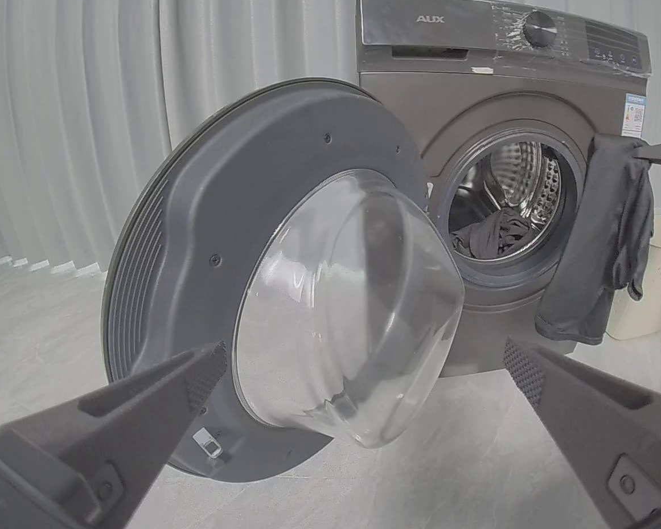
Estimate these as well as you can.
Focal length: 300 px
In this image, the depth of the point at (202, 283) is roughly 18.8cm.
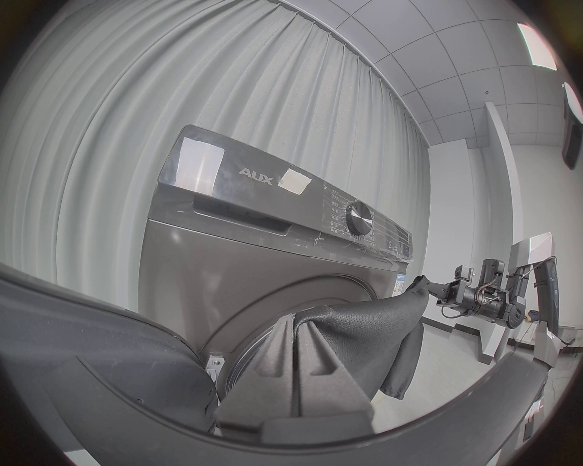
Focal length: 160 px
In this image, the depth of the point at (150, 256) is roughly 14.0cm.
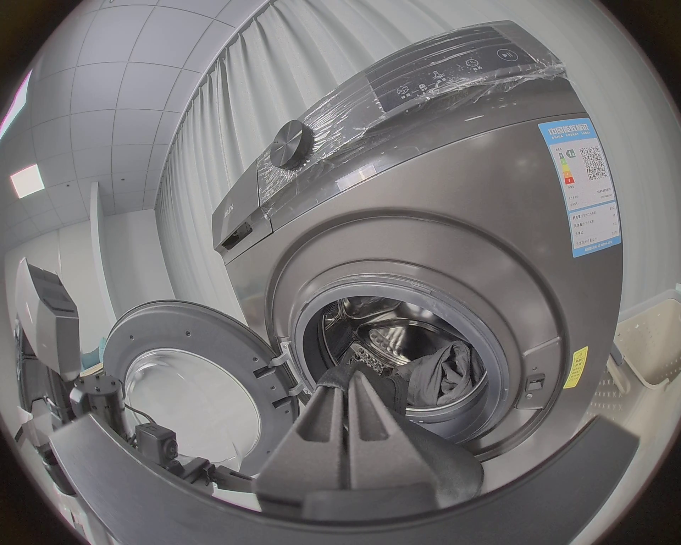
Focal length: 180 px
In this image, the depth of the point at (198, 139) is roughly 127.4cm.
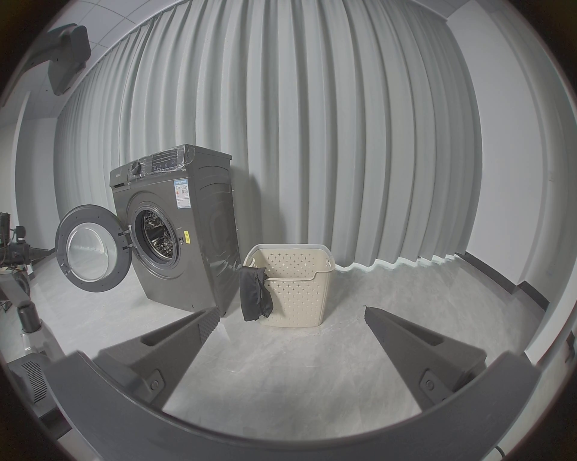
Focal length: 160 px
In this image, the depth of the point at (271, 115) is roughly 88.7cm.
